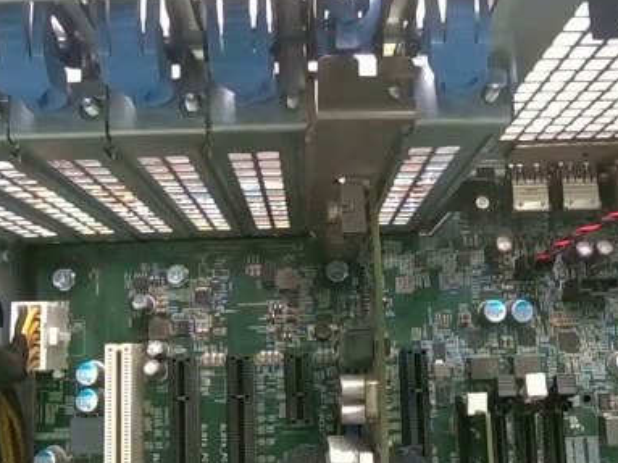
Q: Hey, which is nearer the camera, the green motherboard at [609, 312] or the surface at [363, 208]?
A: The surface at [363, 208].
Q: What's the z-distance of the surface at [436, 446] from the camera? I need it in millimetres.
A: Around 220 mm.
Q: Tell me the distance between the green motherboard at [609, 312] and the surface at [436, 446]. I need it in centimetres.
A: Around 8.1 cm.
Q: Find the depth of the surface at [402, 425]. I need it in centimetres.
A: Around 21.9 cm.
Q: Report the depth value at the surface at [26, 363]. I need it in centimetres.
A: Around 18.7 cm.
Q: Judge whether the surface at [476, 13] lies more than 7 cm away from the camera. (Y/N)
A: Y.
